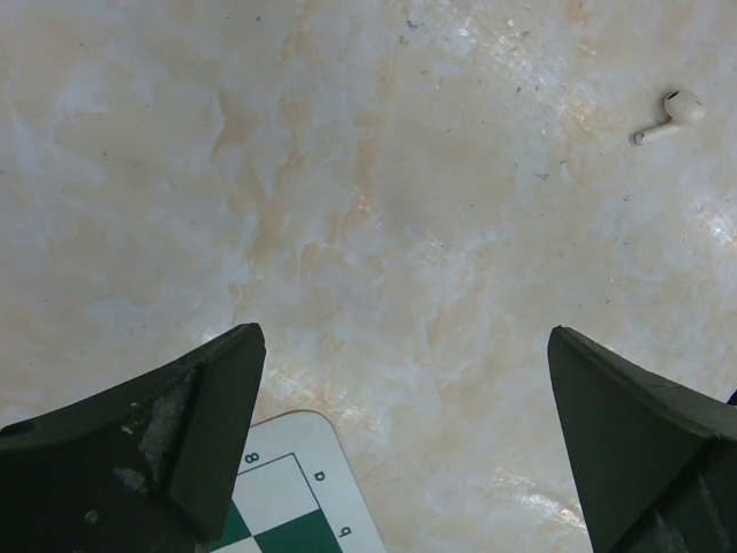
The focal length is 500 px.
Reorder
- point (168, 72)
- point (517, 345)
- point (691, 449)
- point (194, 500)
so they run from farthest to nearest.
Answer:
point (517, 345), point (168, 72), point (194, 500), point (691, 449)

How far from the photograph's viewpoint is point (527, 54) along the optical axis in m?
0.212

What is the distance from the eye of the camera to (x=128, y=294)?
22.0cm

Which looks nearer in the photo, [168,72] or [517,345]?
[168,72]

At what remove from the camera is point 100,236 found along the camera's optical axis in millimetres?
213

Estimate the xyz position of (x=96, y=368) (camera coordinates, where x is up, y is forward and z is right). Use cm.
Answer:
(-4.0, 22.7, -12.0)

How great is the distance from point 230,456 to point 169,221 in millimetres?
120

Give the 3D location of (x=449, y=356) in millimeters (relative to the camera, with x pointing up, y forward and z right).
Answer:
(-40, 246, 41)

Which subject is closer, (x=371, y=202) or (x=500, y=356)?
(x=371, y=202)

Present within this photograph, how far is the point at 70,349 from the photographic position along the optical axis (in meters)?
0.224

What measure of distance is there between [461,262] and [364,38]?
0.106 meters

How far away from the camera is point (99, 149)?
0.204m

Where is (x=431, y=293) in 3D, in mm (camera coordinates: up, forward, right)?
(-8, 236, 30)

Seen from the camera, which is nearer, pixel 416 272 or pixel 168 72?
pixel 168 72

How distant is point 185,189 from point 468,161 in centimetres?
12.2

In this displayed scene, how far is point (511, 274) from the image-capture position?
0.238 metres

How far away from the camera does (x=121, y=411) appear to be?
0.085 m

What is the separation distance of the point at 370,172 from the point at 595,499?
15.4cm

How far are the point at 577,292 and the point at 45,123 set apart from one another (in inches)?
9.61

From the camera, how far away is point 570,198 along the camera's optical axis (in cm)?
23.1

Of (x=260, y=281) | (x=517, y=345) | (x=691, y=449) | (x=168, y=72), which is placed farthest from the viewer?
(x=517, y=345)

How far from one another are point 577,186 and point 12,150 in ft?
0.785

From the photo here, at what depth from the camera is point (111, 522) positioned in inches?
3.08
